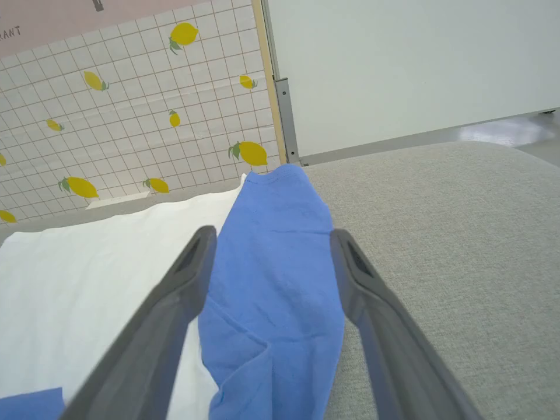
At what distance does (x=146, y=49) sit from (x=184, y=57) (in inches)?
3.94

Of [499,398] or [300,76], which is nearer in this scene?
[499,398]

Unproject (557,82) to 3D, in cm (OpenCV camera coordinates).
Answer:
(100.9, -46.3, 104.4)

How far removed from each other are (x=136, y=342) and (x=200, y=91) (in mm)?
846

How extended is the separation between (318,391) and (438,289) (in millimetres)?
115

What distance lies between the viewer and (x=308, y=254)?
24.1cm

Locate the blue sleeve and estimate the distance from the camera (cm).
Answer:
(274,263), 23.6 cm

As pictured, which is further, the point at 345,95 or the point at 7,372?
the point at 345,95

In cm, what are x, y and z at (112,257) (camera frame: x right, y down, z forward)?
(-17.6, 5.0, 29.0)

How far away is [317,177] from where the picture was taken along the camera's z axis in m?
0.38

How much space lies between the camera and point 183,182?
0.94 m

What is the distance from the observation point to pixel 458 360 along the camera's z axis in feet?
0.56

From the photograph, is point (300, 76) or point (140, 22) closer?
point (140, 22)

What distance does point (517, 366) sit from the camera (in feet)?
0.54

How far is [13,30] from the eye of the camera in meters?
0.66

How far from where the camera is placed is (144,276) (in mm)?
258

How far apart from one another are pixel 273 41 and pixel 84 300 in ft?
2.88

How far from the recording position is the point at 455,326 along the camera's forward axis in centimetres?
18.8
